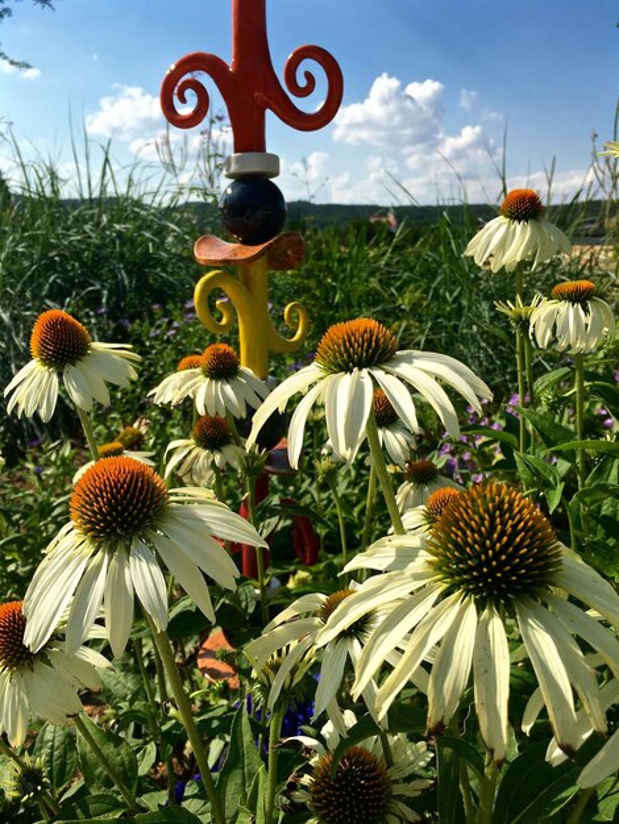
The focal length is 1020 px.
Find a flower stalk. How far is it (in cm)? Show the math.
Position in the image: (580, 415)
Edges: (578, 354), (581, 489)
Size in pixels = sqrt((581 - 578)^2 + (489 - 354)^2) = 135 px
True size: about 11.0 cm
Distance from the camera = focal length * true size / size in pixels = 1020 * 11.0 / 135 = 83.1 cm
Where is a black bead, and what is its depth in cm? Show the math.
Position in the image: (252, 209)
Edges: (239, 178), (265, 241)
Size in pixels = sqrt((265 - 239)^2 + (241 - 178)^2) = 68 px
True size: about 7.0 cm
Distance from the camera = focal length * true size / size in pixels = 1020 * 7.0 / 68 = 105.0 cm
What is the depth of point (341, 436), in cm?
58.9
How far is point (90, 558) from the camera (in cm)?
59.1
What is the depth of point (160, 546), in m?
0.584
